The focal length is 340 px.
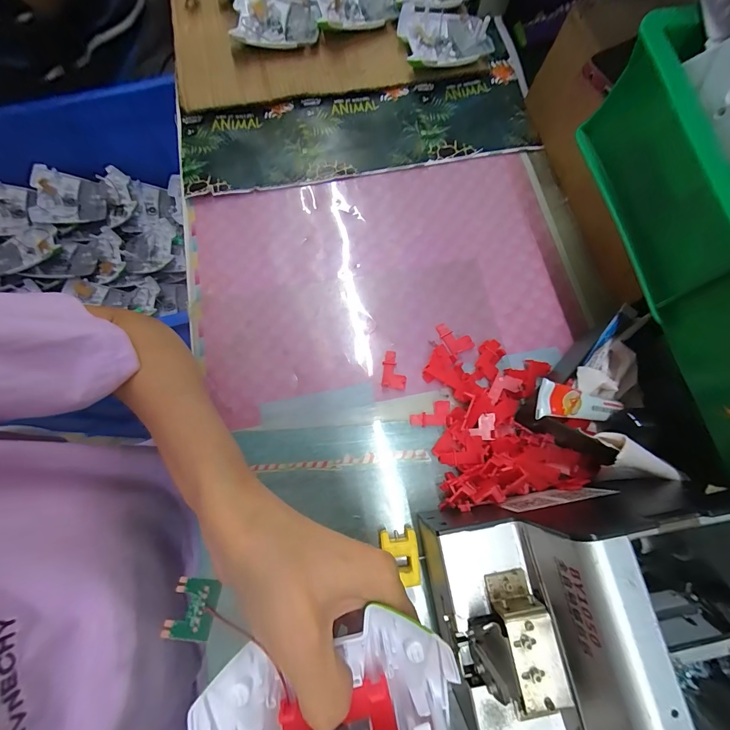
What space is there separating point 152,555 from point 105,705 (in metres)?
0.085

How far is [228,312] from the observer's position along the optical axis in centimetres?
34.9

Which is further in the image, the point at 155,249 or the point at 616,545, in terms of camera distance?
the point at 155,249

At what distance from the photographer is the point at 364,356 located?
1.099ft

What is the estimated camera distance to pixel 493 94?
42.4 centimetres

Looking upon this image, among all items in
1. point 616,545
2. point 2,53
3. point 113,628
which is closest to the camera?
point 616,545

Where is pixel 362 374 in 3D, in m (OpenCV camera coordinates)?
(-0.002, 0.009, 0.330)

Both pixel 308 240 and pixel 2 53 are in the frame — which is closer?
pixel 308 240

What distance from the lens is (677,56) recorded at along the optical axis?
204 millimetres

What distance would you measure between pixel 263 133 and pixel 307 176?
0.278ft

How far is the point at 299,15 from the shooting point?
0.436 metres

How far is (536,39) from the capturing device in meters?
0.455

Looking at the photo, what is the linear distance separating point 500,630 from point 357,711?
9.1 cm

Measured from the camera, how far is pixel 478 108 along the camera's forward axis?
41.8cm

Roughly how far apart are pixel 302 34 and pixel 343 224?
0.262 m

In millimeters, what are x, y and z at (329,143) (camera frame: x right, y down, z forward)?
(-42, -262, 401)

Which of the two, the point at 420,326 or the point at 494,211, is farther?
the point at 494,211

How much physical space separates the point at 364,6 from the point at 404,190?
267mm

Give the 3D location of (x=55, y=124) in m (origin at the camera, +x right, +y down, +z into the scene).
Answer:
(-0.497, -0.386, 0.545)

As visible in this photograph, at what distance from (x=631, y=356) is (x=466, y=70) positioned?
15.34 inches

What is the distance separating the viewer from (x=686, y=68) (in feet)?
0.656

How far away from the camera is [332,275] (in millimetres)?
360

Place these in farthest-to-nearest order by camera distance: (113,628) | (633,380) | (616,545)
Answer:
(633,380) → (113,628) → (616,545)
